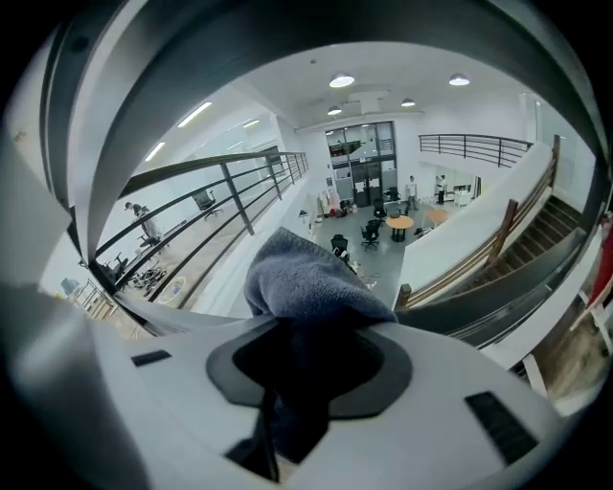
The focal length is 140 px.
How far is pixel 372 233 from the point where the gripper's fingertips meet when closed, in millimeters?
5409

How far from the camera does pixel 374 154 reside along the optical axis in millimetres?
7073

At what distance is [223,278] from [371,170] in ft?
29.73

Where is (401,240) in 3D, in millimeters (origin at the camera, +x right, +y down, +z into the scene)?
(3938, -68, 5348)

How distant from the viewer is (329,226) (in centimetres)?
787.9

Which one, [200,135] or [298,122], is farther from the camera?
[298,122]

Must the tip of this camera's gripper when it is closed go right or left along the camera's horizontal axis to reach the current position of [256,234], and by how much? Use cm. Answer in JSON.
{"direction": "left", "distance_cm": 60.3}

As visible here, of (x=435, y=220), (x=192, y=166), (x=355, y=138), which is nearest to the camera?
(x=192, y=166)

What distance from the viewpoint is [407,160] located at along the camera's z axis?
6547 millimetres

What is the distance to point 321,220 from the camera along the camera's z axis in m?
8.68

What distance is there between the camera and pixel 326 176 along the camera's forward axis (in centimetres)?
778.1

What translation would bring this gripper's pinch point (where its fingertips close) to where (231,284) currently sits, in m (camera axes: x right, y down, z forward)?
(-0.583, 0.281, 0.934)

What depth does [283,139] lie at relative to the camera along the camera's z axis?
4.12 m

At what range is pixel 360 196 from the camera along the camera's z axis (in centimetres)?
846.0

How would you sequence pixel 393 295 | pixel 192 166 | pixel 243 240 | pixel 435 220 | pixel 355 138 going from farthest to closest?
1. pixel 355 138
2. pixel 435 220
3. pixel 393 295
4. pixel 243 240
5. pixel 192 166

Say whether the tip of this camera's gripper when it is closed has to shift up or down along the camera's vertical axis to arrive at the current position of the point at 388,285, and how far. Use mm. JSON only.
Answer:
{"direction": "down", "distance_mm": 1246}

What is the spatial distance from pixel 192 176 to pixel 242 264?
630.8 centimetres

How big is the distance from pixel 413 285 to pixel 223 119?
7.25 meters

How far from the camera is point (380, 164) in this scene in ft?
23.91

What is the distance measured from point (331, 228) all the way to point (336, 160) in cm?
394.3

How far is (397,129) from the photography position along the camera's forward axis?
5808mm

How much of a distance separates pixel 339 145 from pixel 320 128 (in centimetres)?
144.5

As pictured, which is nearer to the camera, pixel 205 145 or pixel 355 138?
pixel 205 145

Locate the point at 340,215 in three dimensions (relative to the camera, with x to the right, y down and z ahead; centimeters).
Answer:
(204.8, -159.6, 847.4)

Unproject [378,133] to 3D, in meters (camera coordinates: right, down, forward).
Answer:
(4.011, -6.039, 6.409)

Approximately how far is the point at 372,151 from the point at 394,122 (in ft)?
6.64
